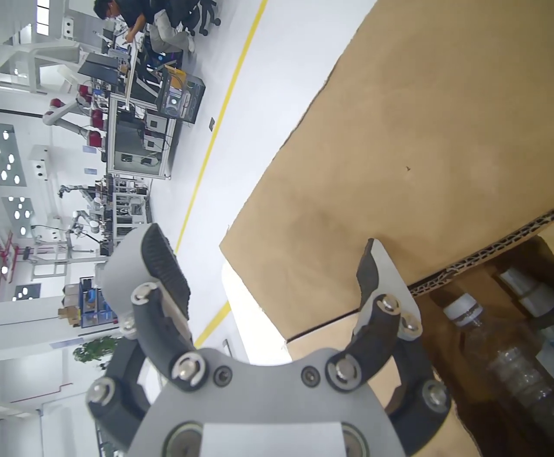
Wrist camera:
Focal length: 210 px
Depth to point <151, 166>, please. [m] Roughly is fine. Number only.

3.05

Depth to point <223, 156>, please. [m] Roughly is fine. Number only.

1.92

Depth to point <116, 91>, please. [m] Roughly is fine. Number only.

2.27

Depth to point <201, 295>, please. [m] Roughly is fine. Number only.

2.35

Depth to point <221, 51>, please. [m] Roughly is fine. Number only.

1.93

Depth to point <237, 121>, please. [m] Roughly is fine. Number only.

1.72

